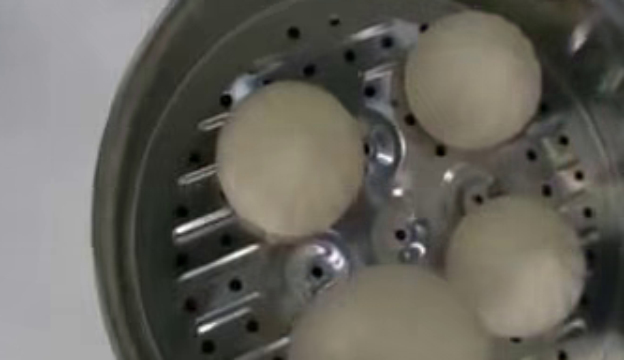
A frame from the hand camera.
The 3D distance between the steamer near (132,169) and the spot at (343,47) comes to 13.7 cm.
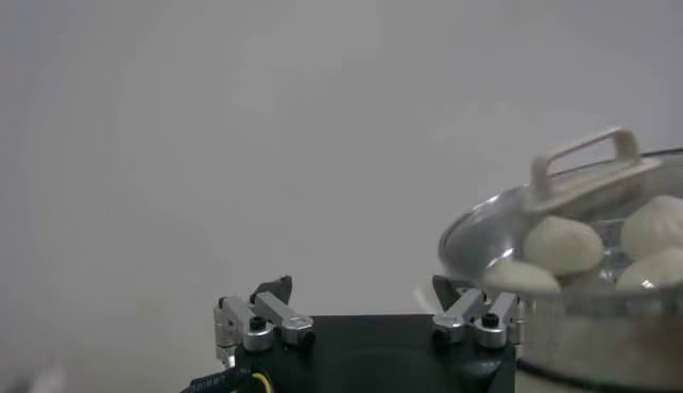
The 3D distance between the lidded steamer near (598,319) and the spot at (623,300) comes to 1.9 cm.
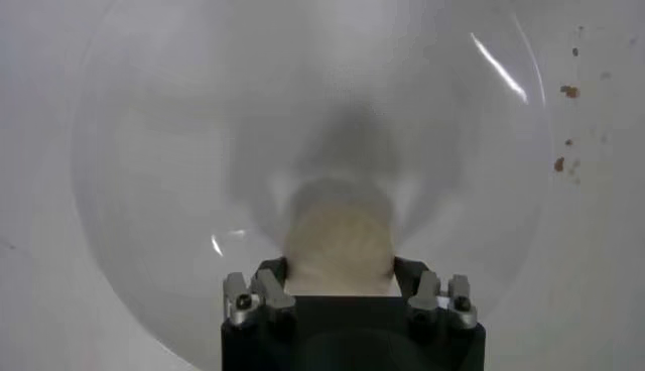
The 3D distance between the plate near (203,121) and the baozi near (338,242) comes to 12.5 cm.
